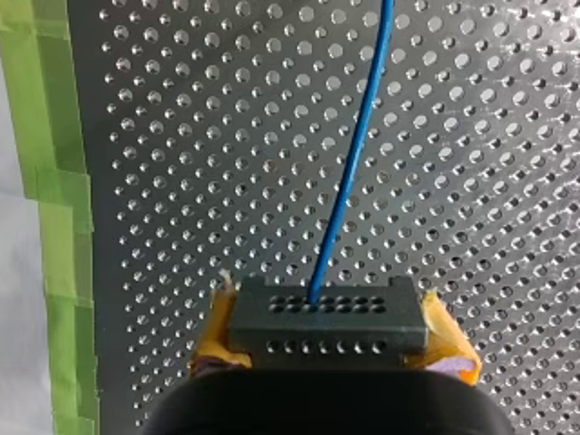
The surface at <296, 156> is how far from the camera? about 38.0 cm
What's the depth to the surface at <95, 60>? about 37.4 cm
If I'm looking through this camera, how far away is the surface at <122, 124>? about 39.0 cm
Distance of the surface at <106, 238> from the lens? about 42.6 cm
